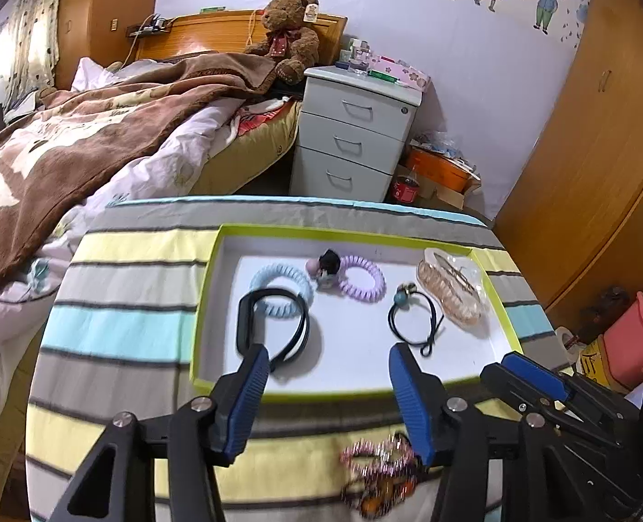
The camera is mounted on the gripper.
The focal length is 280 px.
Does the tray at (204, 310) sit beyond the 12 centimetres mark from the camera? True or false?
true

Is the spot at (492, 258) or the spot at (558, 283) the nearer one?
the spot at (492, 258)

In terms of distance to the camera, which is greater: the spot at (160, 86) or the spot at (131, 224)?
the spot at (160, 86)

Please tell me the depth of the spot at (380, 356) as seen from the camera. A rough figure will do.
22 centimetres

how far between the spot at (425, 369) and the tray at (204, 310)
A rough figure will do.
18 centimetres

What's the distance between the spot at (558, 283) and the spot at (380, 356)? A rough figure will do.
77 centimetres

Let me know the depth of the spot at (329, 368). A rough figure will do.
20 centimetres

